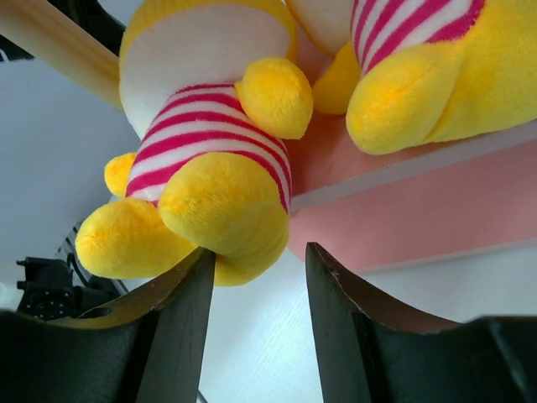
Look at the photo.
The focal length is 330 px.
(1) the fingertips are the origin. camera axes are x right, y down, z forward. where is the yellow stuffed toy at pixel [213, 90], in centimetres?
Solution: (-2.1, -7.2, 0.1)
